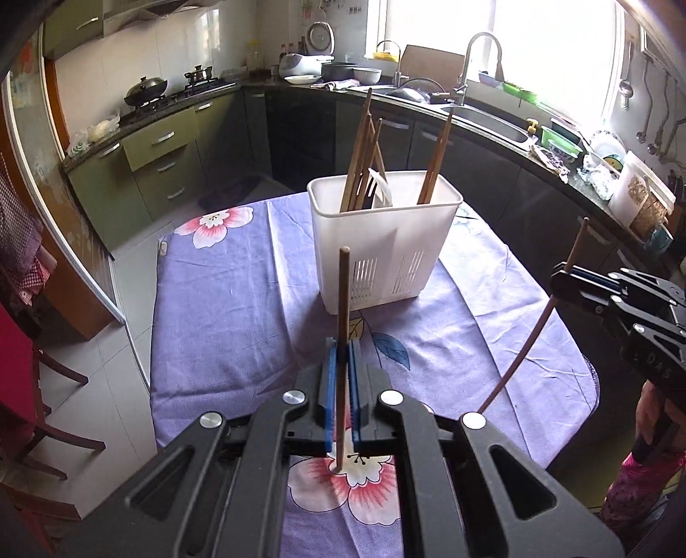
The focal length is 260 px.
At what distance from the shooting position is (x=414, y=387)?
10.79 inches

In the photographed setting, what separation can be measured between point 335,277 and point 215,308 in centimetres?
18.2

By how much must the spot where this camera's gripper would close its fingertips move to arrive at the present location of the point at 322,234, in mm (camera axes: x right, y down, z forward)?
(-16, -76, 95)

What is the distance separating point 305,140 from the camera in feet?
4.244

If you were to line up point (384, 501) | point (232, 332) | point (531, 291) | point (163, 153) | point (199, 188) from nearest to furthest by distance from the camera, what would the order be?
1. point (384, 501)
2. point (232, 332)
3. point (531, 291)
4. point (163, 153)
5. point (199, 188)

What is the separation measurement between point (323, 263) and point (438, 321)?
17.7cm

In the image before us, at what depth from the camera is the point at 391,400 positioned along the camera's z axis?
0.255ft

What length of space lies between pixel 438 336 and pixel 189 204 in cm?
192.5

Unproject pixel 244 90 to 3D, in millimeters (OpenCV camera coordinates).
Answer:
(-645, -1281, 1340)

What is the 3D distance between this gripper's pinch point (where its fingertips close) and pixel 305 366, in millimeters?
174

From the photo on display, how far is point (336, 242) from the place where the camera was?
0.232 meters

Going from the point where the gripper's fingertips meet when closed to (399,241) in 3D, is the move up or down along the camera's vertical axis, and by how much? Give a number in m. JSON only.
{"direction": "up", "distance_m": 0.073}

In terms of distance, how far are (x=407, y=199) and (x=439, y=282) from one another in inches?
5.82

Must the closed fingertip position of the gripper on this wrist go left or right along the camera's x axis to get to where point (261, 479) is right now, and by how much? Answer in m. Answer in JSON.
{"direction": "left", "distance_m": 0.019}

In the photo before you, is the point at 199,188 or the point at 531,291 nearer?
the point at 531,291

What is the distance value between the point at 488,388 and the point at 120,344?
1540 millimetres

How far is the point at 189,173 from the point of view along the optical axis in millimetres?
1484

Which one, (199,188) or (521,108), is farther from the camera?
(199,188)

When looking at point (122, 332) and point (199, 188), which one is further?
point (199, 188)

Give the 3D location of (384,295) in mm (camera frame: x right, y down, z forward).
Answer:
(54, 17, 324)

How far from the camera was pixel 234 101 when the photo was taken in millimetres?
1365

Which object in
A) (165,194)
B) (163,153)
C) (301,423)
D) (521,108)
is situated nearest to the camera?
(301,423)

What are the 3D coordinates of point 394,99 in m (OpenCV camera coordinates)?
(0.211, -0.719, 0.849)

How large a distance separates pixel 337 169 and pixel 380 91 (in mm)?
474

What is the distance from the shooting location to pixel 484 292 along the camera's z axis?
0.360m

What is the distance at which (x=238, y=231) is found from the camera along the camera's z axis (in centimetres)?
43.4

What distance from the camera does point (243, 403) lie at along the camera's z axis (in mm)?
256
